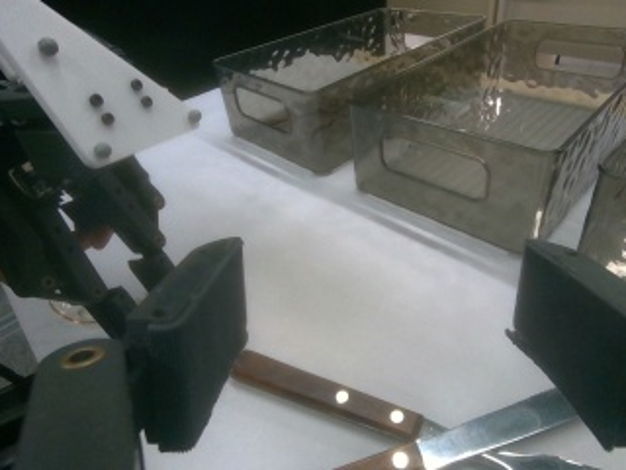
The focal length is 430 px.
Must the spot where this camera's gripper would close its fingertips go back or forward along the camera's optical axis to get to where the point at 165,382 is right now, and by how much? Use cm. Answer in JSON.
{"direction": "back", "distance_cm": 4.5}

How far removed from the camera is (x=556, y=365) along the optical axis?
0.088m

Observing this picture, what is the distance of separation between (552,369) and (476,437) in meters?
0.104

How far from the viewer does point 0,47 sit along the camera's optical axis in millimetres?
150

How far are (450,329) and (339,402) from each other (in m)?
0.077

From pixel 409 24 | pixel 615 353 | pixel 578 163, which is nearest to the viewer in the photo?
pixel 615 353

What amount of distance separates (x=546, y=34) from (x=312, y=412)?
428 mm

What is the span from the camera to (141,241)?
23.9cm

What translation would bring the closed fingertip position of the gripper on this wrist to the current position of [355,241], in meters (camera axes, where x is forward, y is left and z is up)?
(0.190, -0.014, 0.002)

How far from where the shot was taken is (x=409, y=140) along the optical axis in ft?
0.932

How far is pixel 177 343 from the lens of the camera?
6.5 centimetres

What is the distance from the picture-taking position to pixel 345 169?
1.249 feet

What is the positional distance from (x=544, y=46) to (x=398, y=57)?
6.69 inches

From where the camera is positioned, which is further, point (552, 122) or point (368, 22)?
point (368, 22)

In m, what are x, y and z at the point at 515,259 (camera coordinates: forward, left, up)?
(0.265, -0.131, -0.016)

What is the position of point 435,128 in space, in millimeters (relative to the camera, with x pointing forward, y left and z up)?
(258, -76, 66)

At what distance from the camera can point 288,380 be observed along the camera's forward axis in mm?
209

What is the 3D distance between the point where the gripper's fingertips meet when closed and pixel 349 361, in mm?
128

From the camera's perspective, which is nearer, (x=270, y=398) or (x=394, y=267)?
(x=270, y=398)

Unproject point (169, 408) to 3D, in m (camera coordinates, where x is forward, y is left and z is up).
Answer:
(0.067, 0.022, -0.027)

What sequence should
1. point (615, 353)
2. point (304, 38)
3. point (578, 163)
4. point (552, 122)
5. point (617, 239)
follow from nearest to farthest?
point (615, 353), point (617, 239), point (578, 163), point (552, 122), point (304, 38)

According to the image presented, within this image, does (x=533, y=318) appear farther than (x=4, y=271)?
No

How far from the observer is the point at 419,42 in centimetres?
52.9

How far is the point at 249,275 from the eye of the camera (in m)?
0.290

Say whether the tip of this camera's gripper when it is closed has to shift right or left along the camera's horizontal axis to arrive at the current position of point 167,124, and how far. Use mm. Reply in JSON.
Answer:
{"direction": "left", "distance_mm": 80}

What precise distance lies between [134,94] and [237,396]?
149 mm
